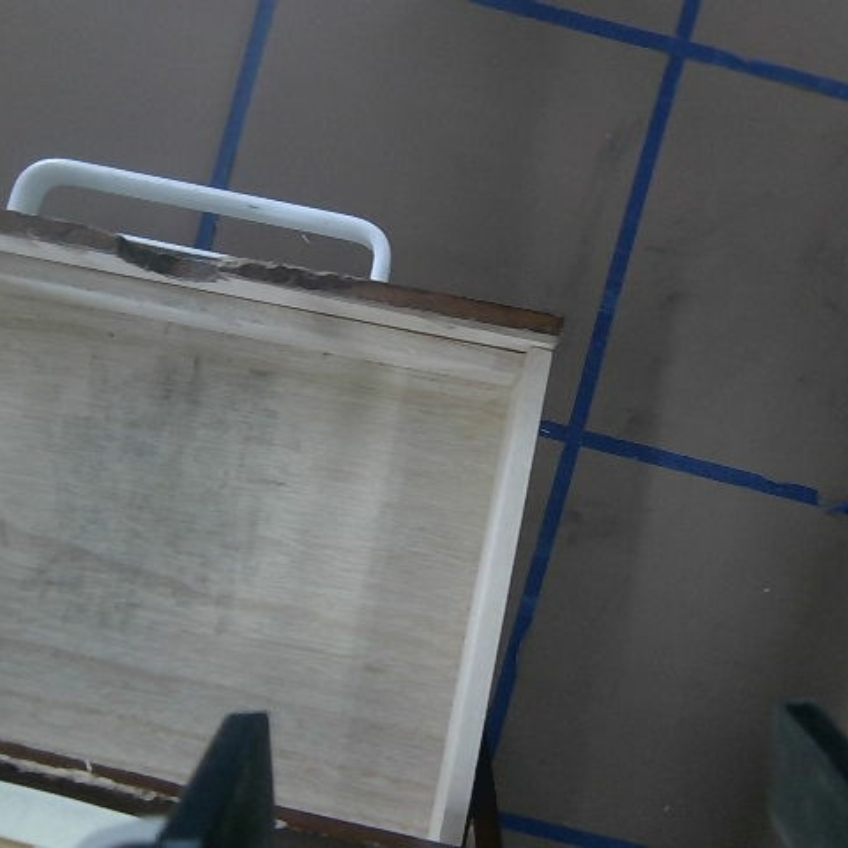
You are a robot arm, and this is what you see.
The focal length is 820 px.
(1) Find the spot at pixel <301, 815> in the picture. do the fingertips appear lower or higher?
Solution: higher
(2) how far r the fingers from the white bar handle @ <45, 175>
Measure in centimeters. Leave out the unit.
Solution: 31.3
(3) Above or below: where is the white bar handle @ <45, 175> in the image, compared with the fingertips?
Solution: above
